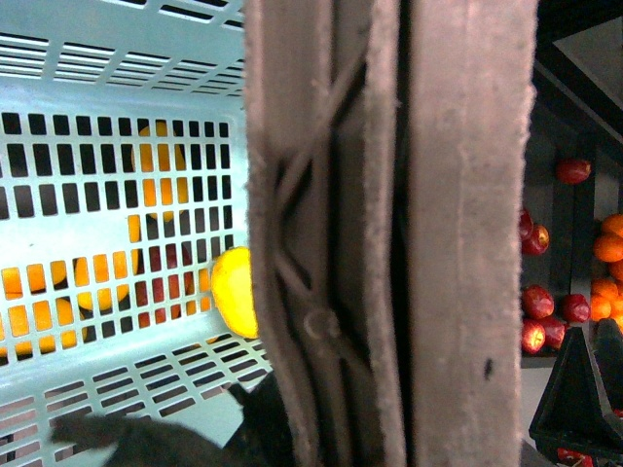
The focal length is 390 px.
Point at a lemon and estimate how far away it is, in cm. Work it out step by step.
Location: (232, 291)
Edges: (228, 250), (237, 332)
Apparent span = sqrt((237 - 228)**2 + (332 - 250)**2) = 82 px
Actual span ~ 7.3 cm
Depth = focal length * actual span / apparent span = 390 * 7.3 / 82 = 34.7 cm
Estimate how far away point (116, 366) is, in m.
0.30
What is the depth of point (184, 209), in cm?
32.9
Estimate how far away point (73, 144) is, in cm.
27.2
